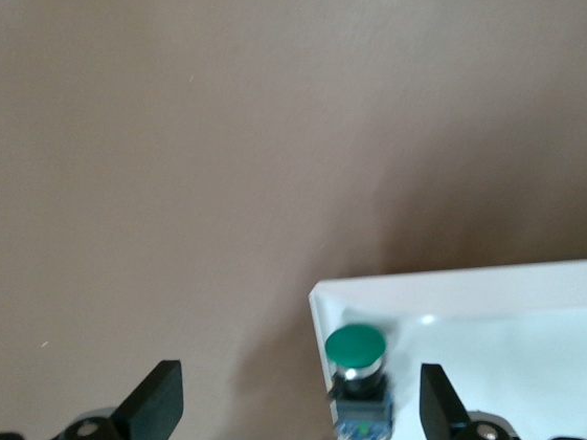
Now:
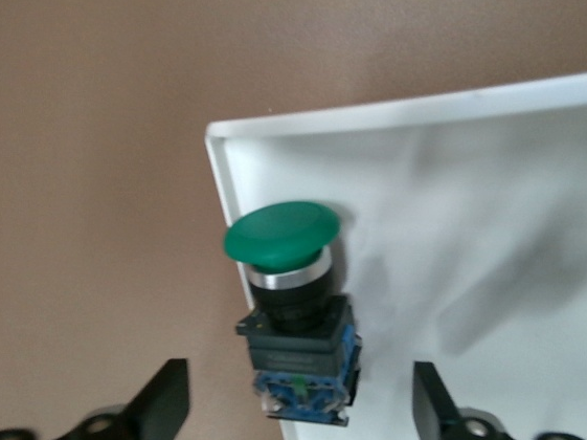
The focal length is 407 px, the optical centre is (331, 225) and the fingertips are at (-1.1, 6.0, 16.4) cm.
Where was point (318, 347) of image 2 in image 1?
[374, 407]
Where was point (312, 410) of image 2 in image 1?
out of view
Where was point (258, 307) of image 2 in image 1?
[337, 382]
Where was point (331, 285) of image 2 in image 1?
[380, 370]
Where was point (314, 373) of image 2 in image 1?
[372, 421]
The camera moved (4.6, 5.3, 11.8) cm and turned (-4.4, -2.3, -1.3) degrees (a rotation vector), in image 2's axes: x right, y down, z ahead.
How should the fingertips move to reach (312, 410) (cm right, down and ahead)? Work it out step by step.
In image 1: out of view, so can't triangulate
Depth by eye ~ 17.2 cm
Right of the camera = (x - centre x) * depth / focal length = (312 - 331) * 17.2 / 407 = -0.8 cm
Down from the camera = (y - centre y) * depth / focal length = (410 - 225) * 17.2 / 407 = 7.8 cm
From the fingertips = (right, down, depth) - fingertips = (-0.8, 7.8, 17.2) - (-1.1, 6.0, 16.4) = (0.3, 1.8, 0.8) cm
Between the fingers? no
